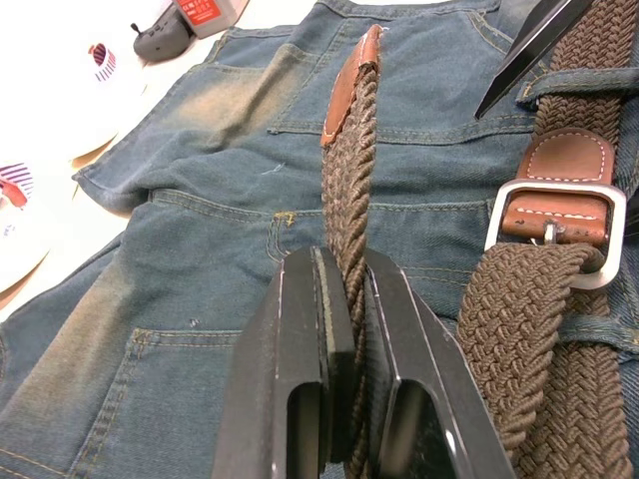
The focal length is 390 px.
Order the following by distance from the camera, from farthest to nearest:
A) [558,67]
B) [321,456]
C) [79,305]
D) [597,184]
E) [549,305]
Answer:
1. [79,305]
2. [558,67]
3. [597,184]
4. [549,305]
5. [321,456]

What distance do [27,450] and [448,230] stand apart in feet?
0.83

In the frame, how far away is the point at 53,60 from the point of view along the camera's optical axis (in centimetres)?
48.7

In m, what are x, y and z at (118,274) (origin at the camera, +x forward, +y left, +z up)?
(0.269, 0.136, -0.025)

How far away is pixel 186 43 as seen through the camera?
0.57 m

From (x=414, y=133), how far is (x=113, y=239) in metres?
0.26

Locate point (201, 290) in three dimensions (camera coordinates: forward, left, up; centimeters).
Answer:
(25.8, 7.5, -3.5)

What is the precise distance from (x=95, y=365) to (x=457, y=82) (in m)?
0.30

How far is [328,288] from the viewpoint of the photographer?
0.231 ft

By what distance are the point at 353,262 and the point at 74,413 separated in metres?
0.23

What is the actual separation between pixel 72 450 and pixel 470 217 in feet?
0.80

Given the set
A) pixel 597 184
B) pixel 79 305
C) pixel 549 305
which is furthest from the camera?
pixel 79 305

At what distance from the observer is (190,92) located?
45.8 centimetres

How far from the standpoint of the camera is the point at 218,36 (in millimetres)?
559

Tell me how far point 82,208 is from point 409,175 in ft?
1.17

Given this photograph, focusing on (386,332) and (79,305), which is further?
(79,305)

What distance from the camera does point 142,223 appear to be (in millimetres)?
292

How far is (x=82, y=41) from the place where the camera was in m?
0.52

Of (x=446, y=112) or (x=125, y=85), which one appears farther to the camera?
(x=125, y=85)

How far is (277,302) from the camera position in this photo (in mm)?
67

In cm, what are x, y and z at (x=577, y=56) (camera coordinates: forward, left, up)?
(19.9, -13.4, 9.3)

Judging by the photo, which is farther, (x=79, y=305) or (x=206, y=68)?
(x=206, y=68)

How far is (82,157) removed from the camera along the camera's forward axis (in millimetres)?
475
